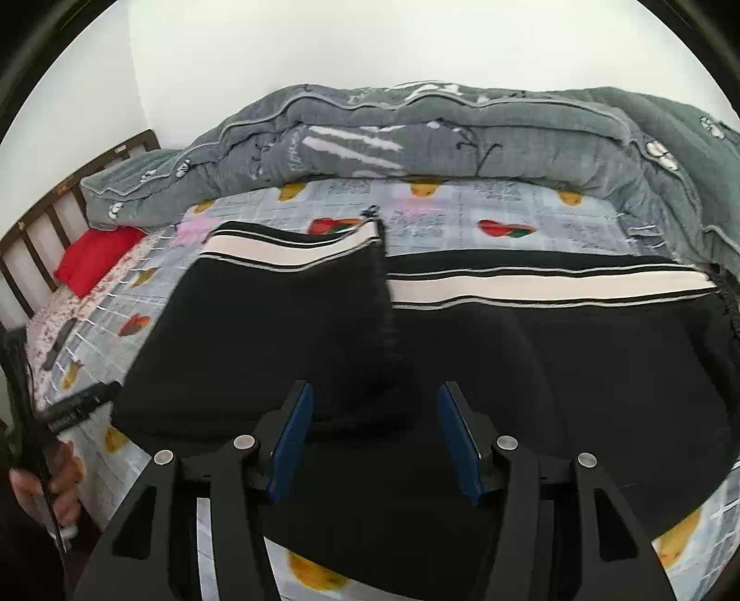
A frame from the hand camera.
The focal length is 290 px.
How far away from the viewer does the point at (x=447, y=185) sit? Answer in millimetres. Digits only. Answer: 415
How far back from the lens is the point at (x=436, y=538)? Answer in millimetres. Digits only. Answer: 112
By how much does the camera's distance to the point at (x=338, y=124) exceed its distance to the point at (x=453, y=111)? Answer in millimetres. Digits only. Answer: 67
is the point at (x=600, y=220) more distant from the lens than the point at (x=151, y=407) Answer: Yes
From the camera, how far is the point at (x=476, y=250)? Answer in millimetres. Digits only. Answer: 263
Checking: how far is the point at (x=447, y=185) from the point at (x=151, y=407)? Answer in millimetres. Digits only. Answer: 477
